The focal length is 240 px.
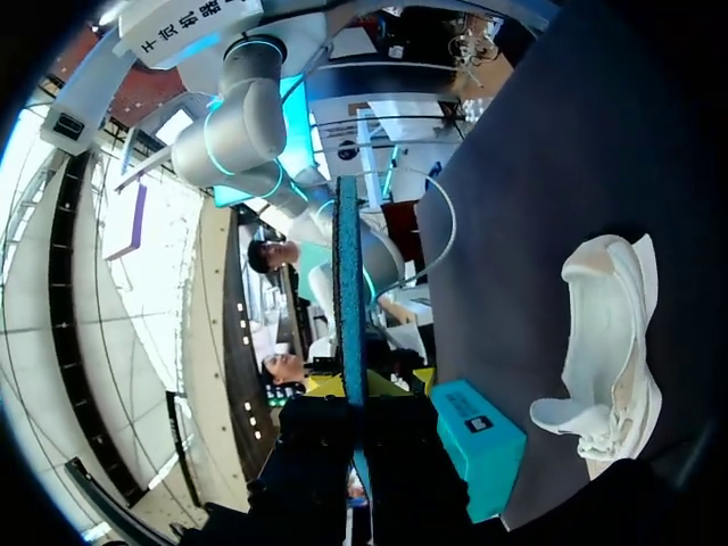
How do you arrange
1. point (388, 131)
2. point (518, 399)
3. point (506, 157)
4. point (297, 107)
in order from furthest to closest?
1. point (388, 131)
2. point (297, 107)
3. point (518, 399)
4. point (506, 157)

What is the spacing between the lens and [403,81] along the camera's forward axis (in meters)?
1.358

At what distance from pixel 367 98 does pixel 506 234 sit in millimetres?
1678

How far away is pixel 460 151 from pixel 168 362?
5946mm

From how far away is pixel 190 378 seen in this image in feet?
13.244

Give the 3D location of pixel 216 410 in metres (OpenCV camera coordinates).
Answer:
(-3.393, 3.076, 4.264)

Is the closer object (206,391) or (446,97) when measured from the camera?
(446,97)

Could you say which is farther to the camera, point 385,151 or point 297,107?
point 385,151

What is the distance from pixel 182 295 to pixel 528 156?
585.1 centimetres

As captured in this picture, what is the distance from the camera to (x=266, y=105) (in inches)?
9.95

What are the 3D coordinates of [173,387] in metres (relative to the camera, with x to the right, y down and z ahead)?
(-4.168, 2.407, 3.700)

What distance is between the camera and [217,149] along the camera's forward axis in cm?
25.4

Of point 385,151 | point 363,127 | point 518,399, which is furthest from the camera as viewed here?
point 385,151

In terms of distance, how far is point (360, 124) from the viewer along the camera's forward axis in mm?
2240

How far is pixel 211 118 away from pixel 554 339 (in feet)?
1.981

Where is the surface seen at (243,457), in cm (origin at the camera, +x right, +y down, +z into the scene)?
(-303.4, 462.0, 436.2)

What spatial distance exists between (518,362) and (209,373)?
19.453 feet

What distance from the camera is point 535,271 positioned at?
1.052 feet

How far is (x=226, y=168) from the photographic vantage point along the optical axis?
28.9 centimetres

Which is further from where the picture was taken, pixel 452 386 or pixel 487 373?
pixel 452 386

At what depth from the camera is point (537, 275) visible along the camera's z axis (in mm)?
316

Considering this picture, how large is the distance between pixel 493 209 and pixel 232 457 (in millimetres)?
6685

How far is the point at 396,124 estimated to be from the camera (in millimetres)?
1640
